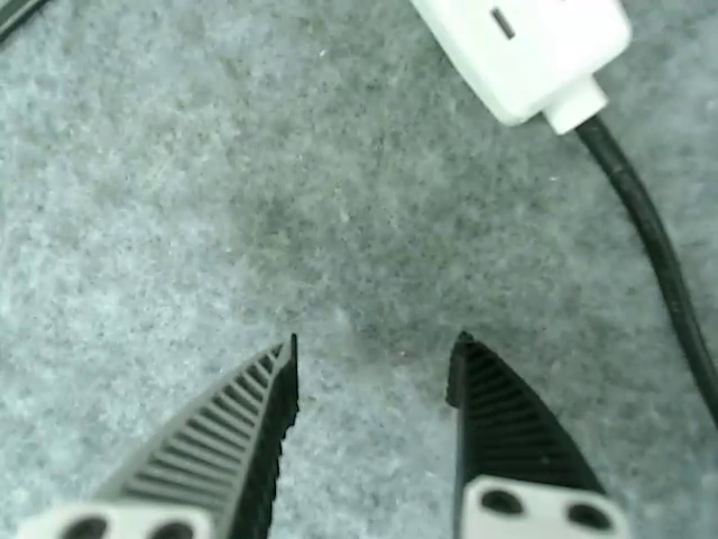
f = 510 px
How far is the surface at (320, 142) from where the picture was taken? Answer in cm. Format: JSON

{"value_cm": 10.5}

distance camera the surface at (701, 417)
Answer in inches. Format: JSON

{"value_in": 4.3}

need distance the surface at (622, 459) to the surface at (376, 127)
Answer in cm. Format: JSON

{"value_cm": 9.0}

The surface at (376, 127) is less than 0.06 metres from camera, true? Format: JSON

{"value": false}

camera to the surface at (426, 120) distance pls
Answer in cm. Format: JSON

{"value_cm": 10.3}

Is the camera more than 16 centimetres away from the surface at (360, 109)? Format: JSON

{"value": false}

